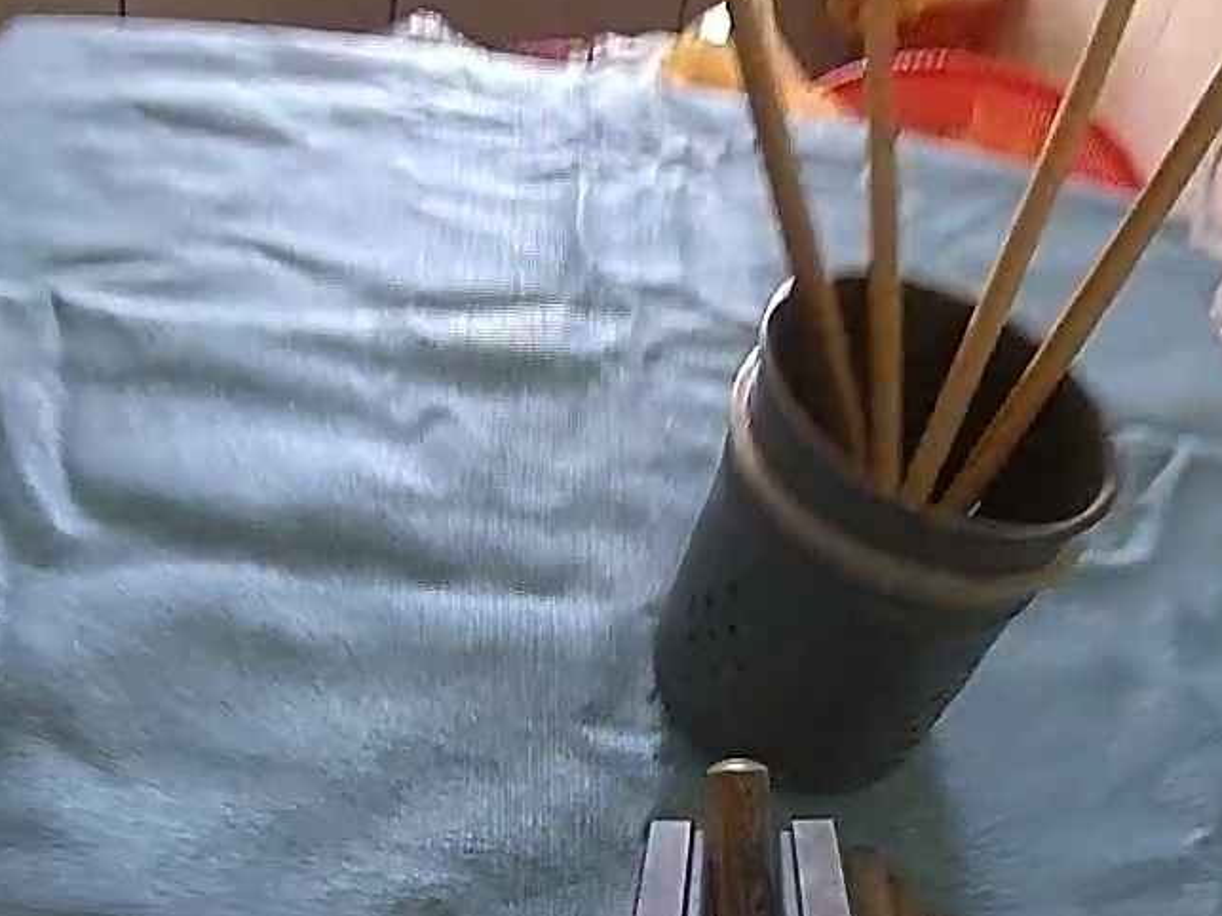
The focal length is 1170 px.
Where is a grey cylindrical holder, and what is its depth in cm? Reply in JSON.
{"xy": [821, 620], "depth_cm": 24.1}
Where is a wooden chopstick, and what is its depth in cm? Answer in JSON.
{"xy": [1116, 261], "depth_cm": 24.7}
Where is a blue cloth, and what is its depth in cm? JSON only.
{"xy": [103, 707], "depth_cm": 24.3}
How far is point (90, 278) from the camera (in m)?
0.338
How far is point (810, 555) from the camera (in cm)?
23.1
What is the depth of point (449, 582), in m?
0.300
